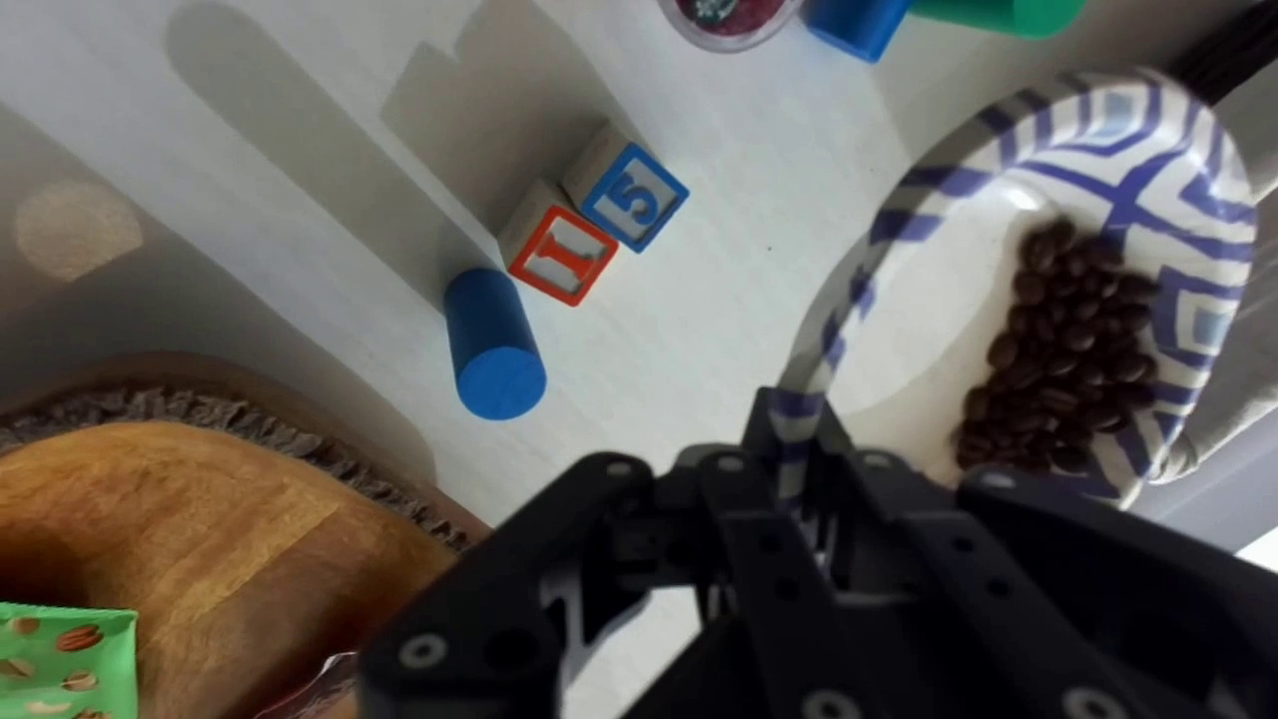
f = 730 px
<question>In terms of distance to the camera, which is greater: the blue cylinder or the green packet? Format: JSON</question>
<answer>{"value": "green packet"}</answer>
<question>For a two-finger grasp, how wide is the blue cylinder (cm)? Format: JSON</question>
<answer>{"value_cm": 2.7}</answer>
<question>Find the depth of the brown wooden dish. (Unit: cm) Format: JSON</question>
<answer>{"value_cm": 27.2}</answer>
